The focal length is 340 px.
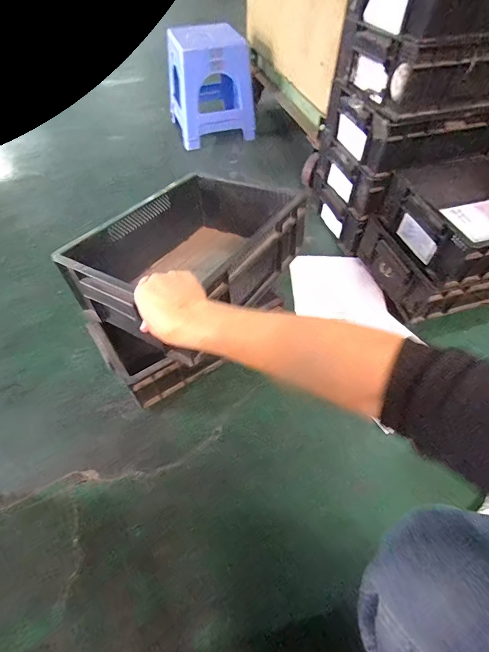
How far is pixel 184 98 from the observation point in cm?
115.1

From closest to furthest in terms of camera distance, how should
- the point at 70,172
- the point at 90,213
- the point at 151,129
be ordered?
the point at 90,213 < the point at 70,172 < the point at 151,129

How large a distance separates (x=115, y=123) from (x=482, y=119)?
1.264m

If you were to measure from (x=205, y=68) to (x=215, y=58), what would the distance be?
0.145 feet

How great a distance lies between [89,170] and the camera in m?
1.163

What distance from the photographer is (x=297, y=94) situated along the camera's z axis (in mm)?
1093

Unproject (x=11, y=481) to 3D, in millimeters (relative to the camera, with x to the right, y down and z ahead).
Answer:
(-378, 253, 556)

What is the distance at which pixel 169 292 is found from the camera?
35.8 cm

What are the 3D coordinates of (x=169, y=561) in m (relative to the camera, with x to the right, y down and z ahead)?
(-0.114, 0.356, 0.519)

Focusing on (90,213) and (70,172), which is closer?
(90,213)

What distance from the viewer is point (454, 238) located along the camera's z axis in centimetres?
63.1

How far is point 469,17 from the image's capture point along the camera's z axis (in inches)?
22.47

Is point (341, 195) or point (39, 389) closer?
point (39, 389)

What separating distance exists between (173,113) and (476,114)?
1065 millimetres

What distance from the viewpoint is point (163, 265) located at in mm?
641

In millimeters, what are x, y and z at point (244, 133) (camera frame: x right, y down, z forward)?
(1, -704, 1250)

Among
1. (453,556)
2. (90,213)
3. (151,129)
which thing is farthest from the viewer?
(151,129)

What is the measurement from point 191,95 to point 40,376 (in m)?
1.021

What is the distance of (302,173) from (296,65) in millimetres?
282

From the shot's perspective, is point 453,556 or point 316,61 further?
point 316,61

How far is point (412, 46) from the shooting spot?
0.552m

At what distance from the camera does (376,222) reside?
0.779 metres

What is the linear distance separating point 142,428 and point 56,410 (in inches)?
6.58
